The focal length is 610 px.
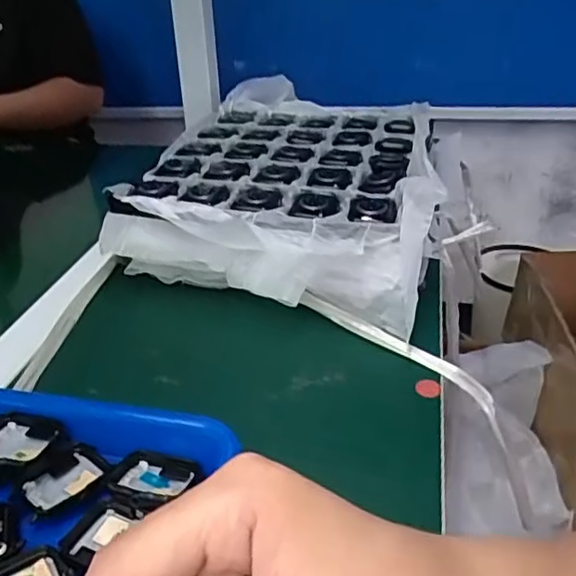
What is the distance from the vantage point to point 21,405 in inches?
13.82

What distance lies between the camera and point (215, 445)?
32.7cm

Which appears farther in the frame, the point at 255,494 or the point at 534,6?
the point at 534,6

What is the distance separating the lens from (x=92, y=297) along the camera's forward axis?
493 millimetres

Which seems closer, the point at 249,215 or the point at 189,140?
the point at 249,215

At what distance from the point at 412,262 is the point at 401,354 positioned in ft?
0.221

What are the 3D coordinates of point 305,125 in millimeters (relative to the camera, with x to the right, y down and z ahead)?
(18, -172, 645)

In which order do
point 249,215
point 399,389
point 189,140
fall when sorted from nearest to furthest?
point 399,389
point 249,215
point 189,140

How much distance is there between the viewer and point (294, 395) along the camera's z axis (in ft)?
1.334

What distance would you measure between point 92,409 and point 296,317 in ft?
0.566

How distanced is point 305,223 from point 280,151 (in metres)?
0.144

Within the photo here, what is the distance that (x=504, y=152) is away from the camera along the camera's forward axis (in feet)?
3.429

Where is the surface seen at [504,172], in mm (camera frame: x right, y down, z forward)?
(385, -206, 1081)

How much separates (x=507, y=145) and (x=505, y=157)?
2.9 cm

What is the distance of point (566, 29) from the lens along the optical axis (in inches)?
34.06

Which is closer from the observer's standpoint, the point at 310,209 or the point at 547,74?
the point at 310,209

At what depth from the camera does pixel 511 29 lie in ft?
2.765

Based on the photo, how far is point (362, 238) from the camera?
459mm

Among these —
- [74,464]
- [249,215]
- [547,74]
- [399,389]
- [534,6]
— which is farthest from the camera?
[547,74]

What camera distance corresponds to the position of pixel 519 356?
0.856 meters

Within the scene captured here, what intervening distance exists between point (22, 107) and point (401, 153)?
87.7 centimetres

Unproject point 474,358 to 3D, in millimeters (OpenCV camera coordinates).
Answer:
(269, 101, 877)

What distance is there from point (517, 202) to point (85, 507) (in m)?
1.023
